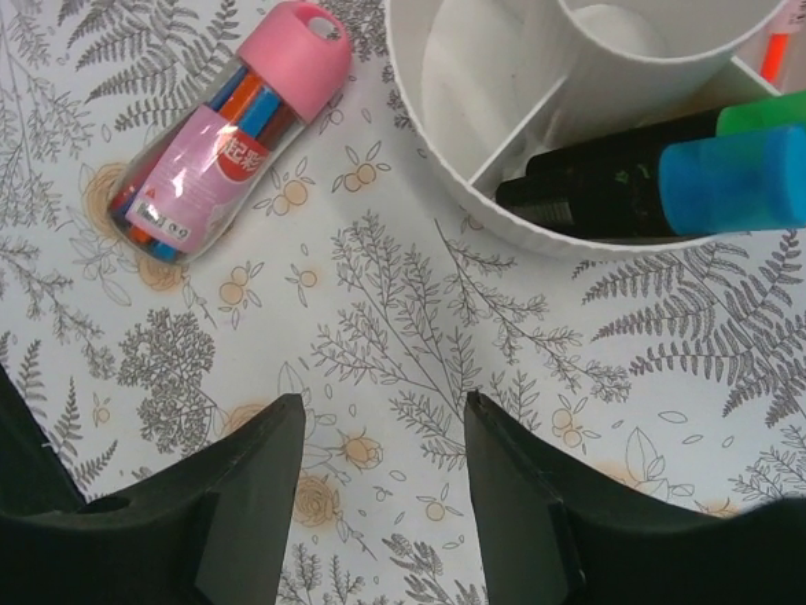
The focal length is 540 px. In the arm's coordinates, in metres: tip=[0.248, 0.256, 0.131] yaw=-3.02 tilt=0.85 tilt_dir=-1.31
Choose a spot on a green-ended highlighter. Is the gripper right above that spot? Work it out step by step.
Green-ended highlighter: at (803, 109)
Going straight down, the gripper lands at: (424, 367)
Error right in the picture ≈ 0.107 m
Error up in the picture ≈ 0.077 m
Picture right, in the arm's axes = (cos(yaw), sin(yaw)) = (cos(-3.02), sin(-3.02)) = (-0.993, -0.121)
Picture up, in the arm's axes = (-sin(yaw), cos(yaw)) = (0.121, -0.993)
Move = error right × picture right + error up × picture up = 0.107 × (-0.993, -0.121) + 0.077 × (0.121, -0.993) = (-0.097, -0.089) m
Target = tip + move = (0.248, 0.256) + (-0.097, -0.089) = (0.151, 0.167) m
Length of the move = √((-0.097)² + (-0.089)²) = 0.132 m
Lined up (within 0.02 m)? 0.132 ≥ 0.02, so no
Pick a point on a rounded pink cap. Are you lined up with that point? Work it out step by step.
Rounded pink cap: at (302, 65)
Going straight down, the gripper lands at: (424, 367)
Error right in the picture ≈ -0.047 m
Error up in the picture ≈ 0.131 m
Picture right, in the arm's axes = (cos(yaw), sin(yaw)) = (cos(-3.02), sin(-3.02)) = (-0.993, -0.121)
Picture up, in the arm's axes = (-sin(yaw), cos(yaw)) = (0.121, -0.993)
Move = error right × picture right + error up × picture up = -0.047 × (-0.993, -0.121) + 0.131 × (0.121, -0.993) = (0.063, -0.124) m
Target = tip + move = (0.248, 0.256) + (0.063, -0.124) = (0.311, 0.132) m
Length of the move = √(0.063² + (-0.124)²) = 0.139 m
Lined up (within 0.02 m)? 0.139 ≥ 0.02, so no
